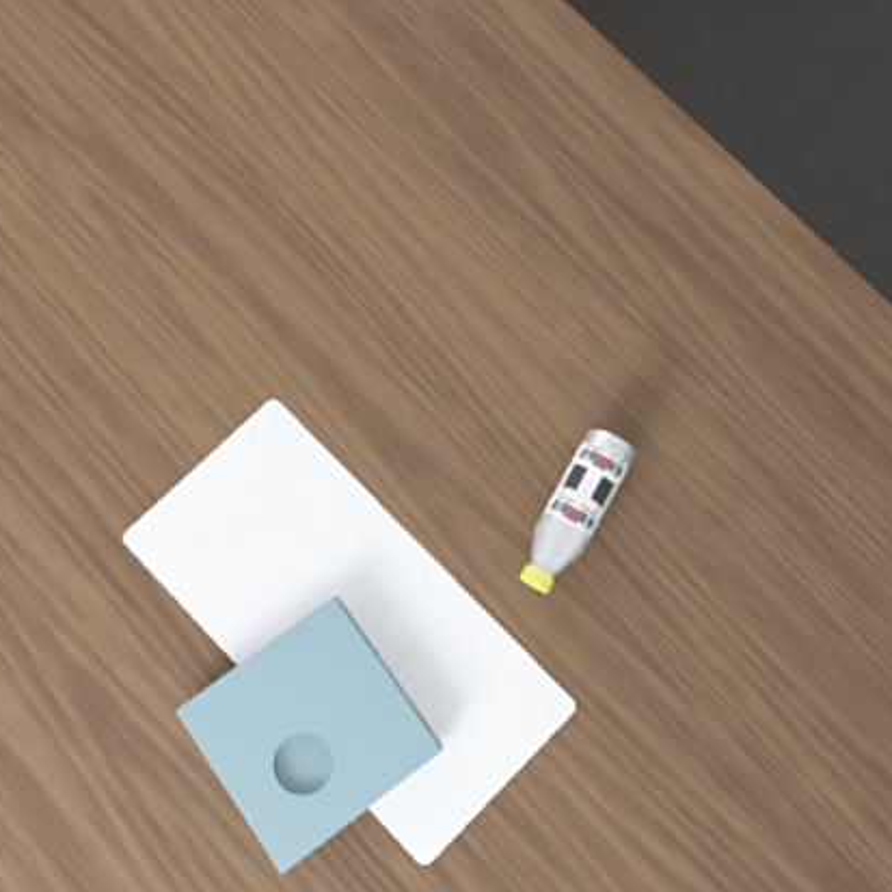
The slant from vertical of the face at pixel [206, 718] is 90 deg.
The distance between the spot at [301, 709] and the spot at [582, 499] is 32 centimetres.
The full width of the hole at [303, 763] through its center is 5 centimetres.
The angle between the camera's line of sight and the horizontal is 76 deg.
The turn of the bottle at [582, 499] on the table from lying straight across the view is 60 deg.
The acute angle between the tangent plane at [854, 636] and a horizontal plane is 0 deg.
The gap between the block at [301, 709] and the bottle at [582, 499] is 15 centimetres.
